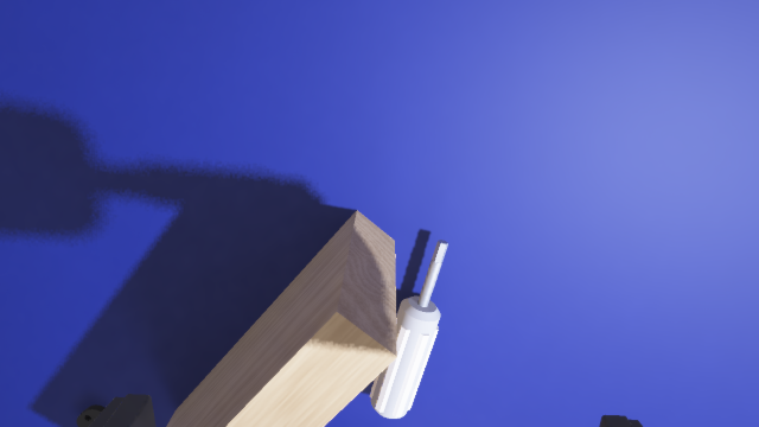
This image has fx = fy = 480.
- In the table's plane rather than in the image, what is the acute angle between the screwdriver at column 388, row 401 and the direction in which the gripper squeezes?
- 77 deg.
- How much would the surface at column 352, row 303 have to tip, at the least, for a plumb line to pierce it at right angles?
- 90 deg.
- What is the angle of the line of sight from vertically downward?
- 20 deg.
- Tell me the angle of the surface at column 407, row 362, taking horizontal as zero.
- 9 deg.
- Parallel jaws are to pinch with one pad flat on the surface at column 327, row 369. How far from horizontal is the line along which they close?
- 90 deg.
